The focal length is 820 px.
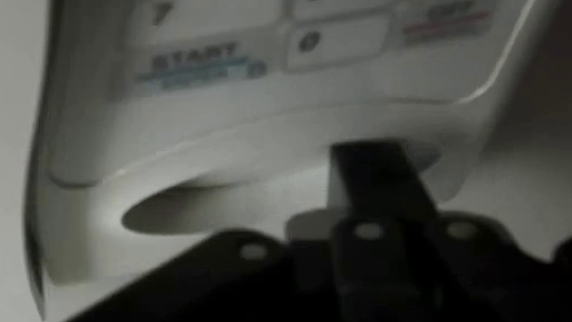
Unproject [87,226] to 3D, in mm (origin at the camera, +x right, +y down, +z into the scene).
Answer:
(-38, 12, 155)

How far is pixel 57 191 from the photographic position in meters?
0.142

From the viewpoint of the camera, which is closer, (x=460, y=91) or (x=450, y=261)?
(x=450, y=261)

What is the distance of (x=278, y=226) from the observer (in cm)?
18.0

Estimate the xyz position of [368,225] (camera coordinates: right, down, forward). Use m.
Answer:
(0.013, 0.010, 0.131)

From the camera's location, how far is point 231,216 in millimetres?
172

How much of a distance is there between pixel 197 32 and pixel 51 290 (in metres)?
0.099

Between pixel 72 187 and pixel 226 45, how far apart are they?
42mm

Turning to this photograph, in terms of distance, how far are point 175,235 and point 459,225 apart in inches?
2.40

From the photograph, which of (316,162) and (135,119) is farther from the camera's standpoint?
(316,162)

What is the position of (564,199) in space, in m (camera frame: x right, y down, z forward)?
(0.073, 0.010, 0.225)

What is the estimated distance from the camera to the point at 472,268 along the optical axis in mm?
121

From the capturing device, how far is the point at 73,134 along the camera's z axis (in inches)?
5.12

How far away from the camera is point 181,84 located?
0.417 ft

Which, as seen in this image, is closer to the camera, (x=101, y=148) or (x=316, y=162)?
(x=101, y=148)

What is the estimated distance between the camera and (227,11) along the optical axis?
116mm

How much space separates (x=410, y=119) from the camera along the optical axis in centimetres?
15.7

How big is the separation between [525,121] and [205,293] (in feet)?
0.499

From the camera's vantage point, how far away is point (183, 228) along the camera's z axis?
6.61 inches

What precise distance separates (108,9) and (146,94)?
2.1 cm
